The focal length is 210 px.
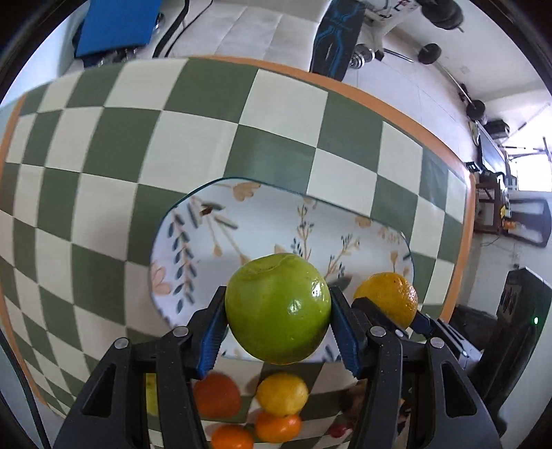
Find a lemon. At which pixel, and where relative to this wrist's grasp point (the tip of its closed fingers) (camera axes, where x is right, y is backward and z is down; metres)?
[282,395], offset (0.005, -0.038, 0.127)

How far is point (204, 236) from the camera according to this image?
6.63 inches

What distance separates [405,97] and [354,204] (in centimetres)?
153.8

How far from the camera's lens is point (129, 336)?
0.166 meters

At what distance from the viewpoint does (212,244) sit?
0.171 m

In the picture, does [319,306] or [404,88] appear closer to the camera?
[319,306]

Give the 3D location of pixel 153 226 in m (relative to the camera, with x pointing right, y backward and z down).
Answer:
(-0.111, -0.166, -0.007)

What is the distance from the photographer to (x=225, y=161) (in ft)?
0.574

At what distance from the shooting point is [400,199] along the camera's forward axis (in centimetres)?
22.3

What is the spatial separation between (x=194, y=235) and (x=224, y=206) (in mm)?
34

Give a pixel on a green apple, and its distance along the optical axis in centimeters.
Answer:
(278, 309), 8.7 centimeters

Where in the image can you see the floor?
(422, 86)

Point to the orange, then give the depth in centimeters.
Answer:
[388, 297], 15.2 centimeters

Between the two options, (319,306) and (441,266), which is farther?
(441,266)

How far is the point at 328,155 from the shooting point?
0.196 meters

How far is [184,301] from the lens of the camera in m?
0.165

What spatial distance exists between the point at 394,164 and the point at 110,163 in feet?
1.014

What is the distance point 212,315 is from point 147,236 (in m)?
0.122

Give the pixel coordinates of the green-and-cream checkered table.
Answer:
(179, 138)

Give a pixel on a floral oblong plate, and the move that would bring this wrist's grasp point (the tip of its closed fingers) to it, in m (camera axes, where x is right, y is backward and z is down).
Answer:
(262,228), offset (-0.012, -0.049, -0.040)

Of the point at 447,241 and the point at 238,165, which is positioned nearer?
the point at 238,165

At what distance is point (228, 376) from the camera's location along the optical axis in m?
0.193

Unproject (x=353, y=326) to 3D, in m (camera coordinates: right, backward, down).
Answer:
(0.031, -0.077, 0.037)
